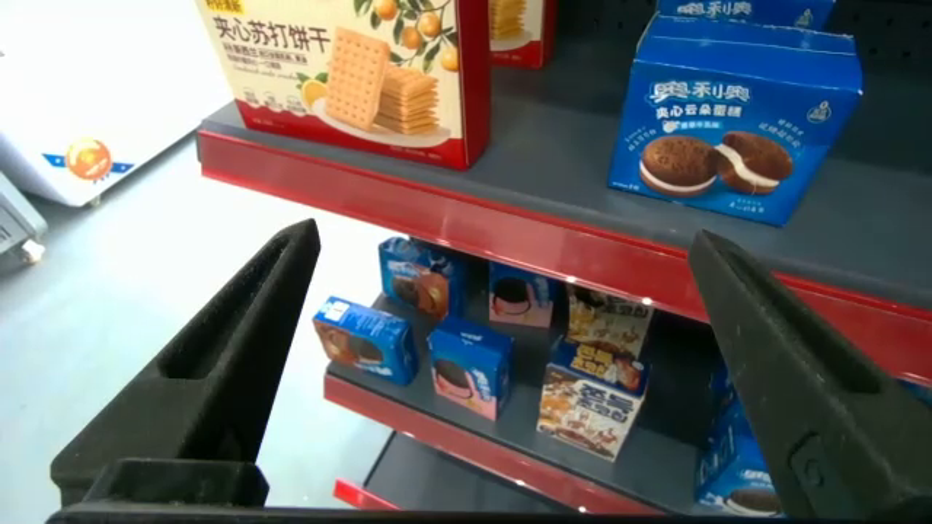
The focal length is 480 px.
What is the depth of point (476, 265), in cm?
79.5
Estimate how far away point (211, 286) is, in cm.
142.9
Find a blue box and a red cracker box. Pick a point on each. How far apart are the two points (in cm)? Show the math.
Blue box: pixel (367, 339), depth ≈ 64.4 cm
Red cracker box: pixel (513, 22), depth ≈ 43.6 cm
Offset in the image plane ≈ 36.6 cm
Depth offset = 64.4 - 43.6 = 20.8 cm
Distance = √(offset in the image plane² + depth offset²) = √(36.6² + 20.8²) = 42.1 cm
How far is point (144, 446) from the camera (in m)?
0.069
